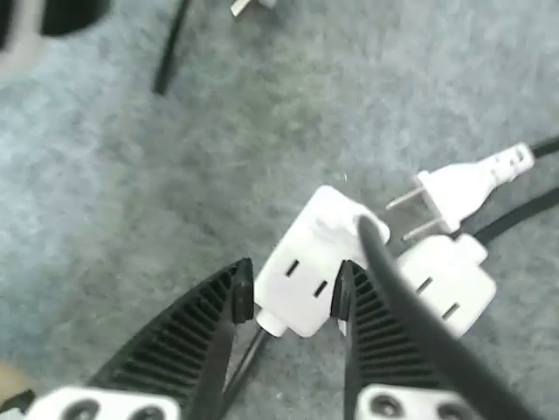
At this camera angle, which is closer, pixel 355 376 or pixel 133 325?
pixel 355 376

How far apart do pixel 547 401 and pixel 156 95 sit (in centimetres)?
19.5

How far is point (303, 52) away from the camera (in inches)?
6.26

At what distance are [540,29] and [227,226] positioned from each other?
0.14 meters

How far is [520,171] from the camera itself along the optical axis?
146 millimetres

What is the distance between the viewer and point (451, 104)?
15.1 centimetres

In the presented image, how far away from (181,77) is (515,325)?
0.536ft

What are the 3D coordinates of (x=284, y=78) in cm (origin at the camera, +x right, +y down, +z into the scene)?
(0.4, -5.2, 16.0)

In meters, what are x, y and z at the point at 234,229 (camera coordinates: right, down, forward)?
(-0.017, 0.010, 0.163)

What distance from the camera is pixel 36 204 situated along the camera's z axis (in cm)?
17.4

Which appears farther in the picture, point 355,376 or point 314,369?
point 314,369

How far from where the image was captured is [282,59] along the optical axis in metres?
0.16

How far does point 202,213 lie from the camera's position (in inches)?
6.47

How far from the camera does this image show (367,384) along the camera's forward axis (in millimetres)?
80

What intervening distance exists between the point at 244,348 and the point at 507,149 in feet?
0.42

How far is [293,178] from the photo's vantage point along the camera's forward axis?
160mm

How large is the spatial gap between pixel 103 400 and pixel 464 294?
4.28 inches

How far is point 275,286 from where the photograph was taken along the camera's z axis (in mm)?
135

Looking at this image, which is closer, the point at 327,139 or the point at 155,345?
the point at 155,345

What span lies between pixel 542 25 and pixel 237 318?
152mm

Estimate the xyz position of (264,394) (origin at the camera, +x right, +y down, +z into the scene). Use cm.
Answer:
(-0.5, 7.6, 16.2)
